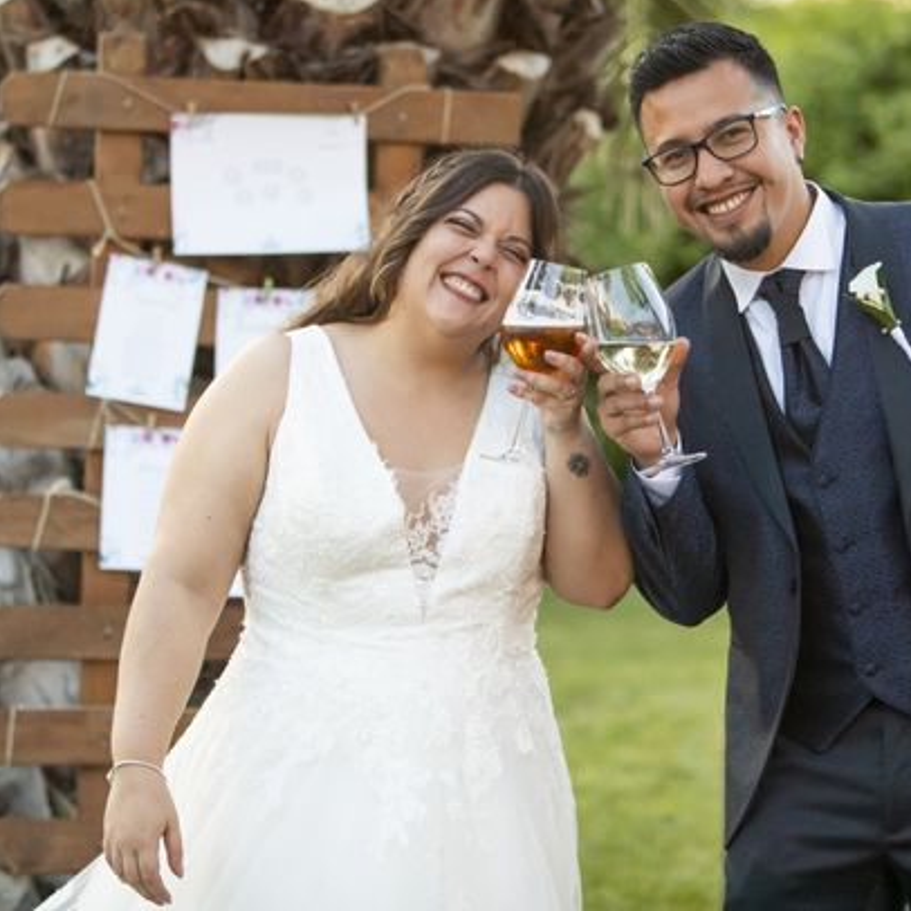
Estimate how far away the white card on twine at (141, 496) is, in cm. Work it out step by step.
Opposite edges: (142, 426), (134, 572)
Actual size ≈ 30.6 cm
Apparent size = √((142 − 134)² + (572 − 426)²) = 146 px
Focal length ≈ 2070 px
Depth = focal length × actual size ÷ apparent size = 2070 × 30.6 ÷ 146 = 433.8 cm
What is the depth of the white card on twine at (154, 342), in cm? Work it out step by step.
Opposite edges: (160, 261), (133, 405)
Actual size ≈ 30.8 cm
Apparent size = √((160 − 133)² + (405 − 261)²) = 147 px
Depth = focal length × actual size ÷ apparent size = 2070 × 30.8 ÷ 147 = 433.7 cm
